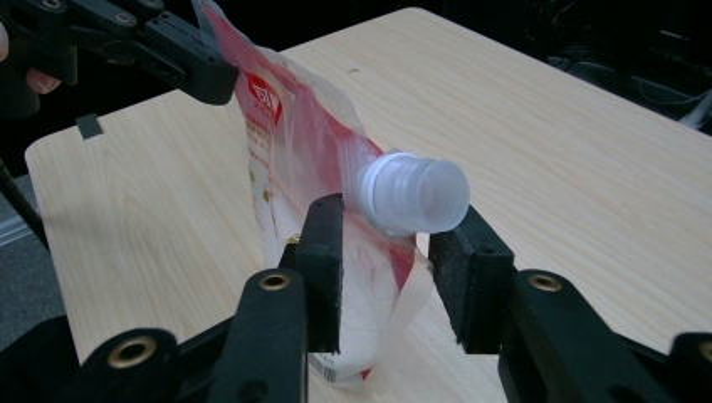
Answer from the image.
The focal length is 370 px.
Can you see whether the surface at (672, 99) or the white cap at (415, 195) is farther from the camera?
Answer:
The surface at (672, 99) is the farther one.
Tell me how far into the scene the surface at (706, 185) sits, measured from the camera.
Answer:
It's about 35 centimeters away.
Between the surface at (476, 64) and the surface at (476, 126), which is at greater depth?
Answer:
My answer is the surface at (476, 64).
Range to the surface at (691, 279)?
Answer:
The surface at (691, 279) sits about 28 centimeters away.
